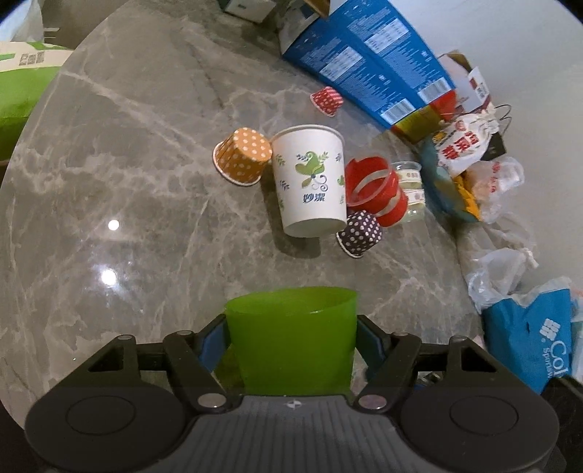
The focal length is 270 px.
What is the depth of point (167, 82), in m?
0.21
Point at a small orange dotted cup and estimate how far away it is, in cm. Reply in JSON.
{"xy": [241, 156], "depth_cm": 19.9}
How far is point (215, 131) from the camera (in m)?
0.22
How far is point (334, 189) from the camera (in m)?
0.20
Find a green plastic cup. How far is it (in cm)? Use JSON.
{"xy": [294, 339], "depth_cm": 11.2}
